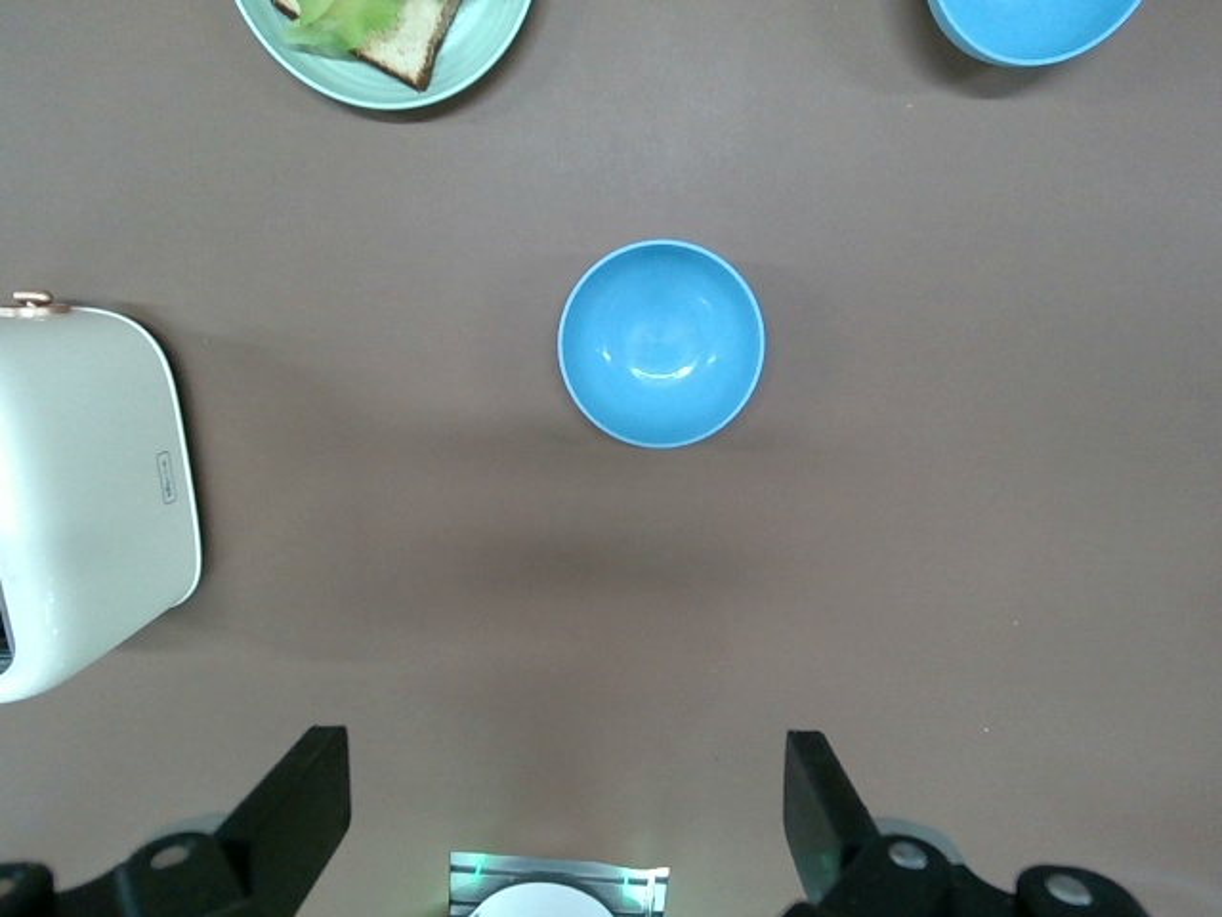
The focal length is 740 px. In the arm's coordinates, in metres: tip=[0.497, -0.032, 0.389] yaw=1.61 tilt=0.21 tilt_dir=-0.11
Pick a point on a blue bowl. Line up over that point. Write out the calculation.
Blue bowl: at (659, 344)
Spot straight below the gripper: (618, 400)
Offset right in the image: about 0.029 m
Offset up in the image: about 0.036 m
Image right, in the arm's axes = (cos(yaw), sin(yaw)) = (cos(1.61), sin(1.61)) = (-0.039, 0.999)
Image up, in the arm's axes = (-sin(yaw), cos(yaw)) = (-0.999, -0.039)
Move = offset right * image right + offset up * image up = 0.029 * (-0.039, 0.999) + 0.036 * (-0.999, -0.039) = (-0.037, 0.028) m
New position = tip + move = (0.497, -0.032) + (-0.037, 0.028) = (0.460, -0.004) m
Distance to move = sqrt((-0.037)^2 + 0.028^2) = 0.046 m
Lined up to begin with (within 0.02 m)? 0.046 >= 0.02, so no
